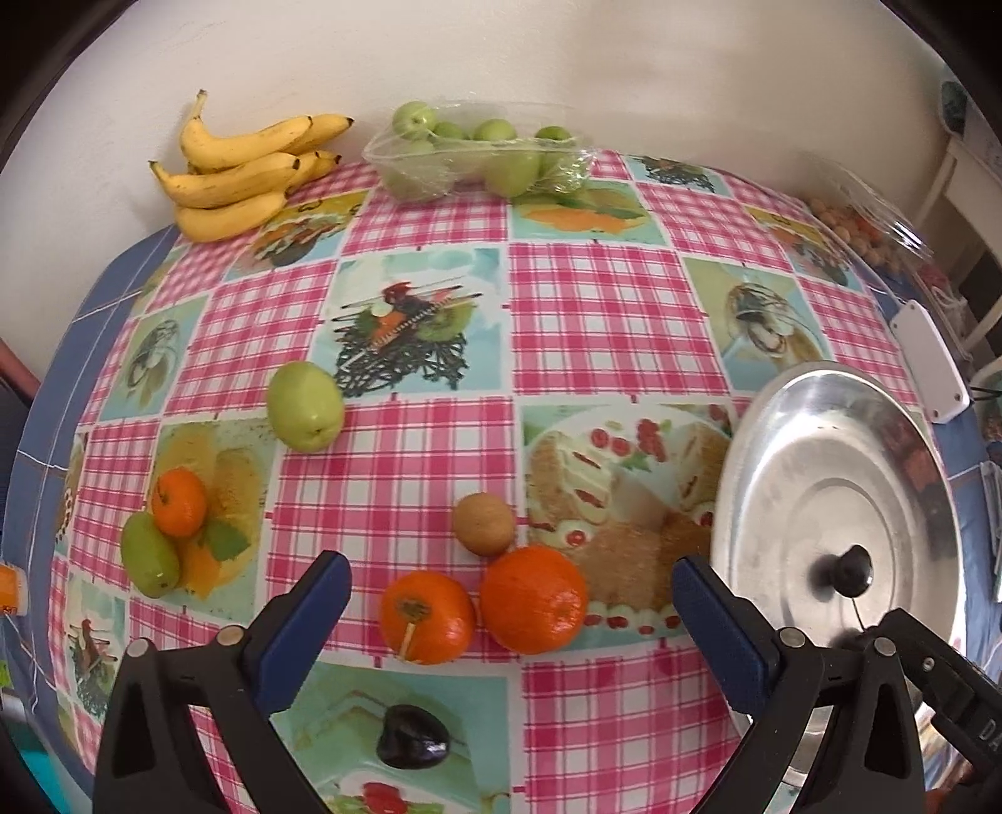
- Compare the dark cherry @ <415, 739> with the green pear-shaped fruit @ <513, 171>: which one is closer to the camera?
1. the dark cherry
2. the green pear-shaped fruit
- 1. the dark cherry
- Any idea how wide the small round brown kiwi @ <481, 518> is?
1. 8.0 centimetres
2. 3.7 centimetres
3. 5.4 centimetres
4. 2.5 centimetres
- 4. 2.5 centimetres
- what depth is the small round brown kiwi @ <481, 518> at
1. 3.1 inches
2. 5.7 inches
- 2. 5.7 inches
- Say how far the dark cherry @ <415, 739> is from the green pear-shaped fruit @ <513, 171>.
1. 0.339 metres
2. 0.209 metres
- 1. 0.339 metres
